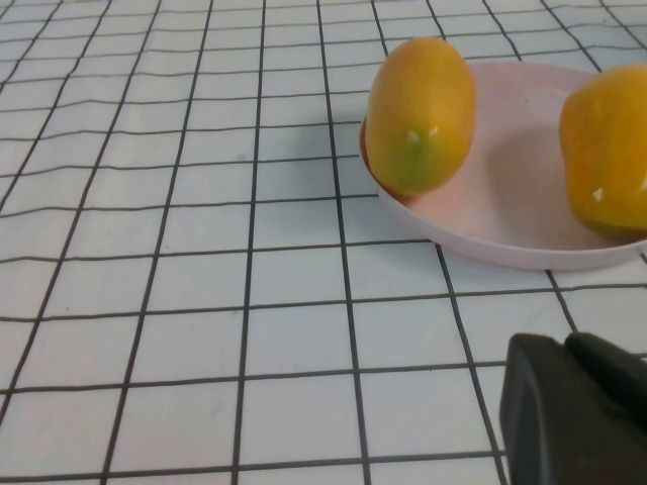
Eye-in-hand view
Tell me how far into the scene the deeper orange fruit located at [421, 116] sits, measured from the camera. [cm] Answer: 28.7 centimeters, roughly.
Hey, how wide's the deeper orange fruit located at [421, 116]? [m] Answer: Best guess: 0.054 meters.
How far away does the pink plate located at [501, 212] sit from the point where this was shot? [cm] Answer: 32.0 centimeters.
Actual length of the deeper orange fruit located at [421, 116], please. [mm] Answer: Probably 86 millimeters.
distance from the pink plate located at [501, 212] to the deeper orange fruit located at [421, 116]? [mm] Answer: Around 72 millimeters, point to point.
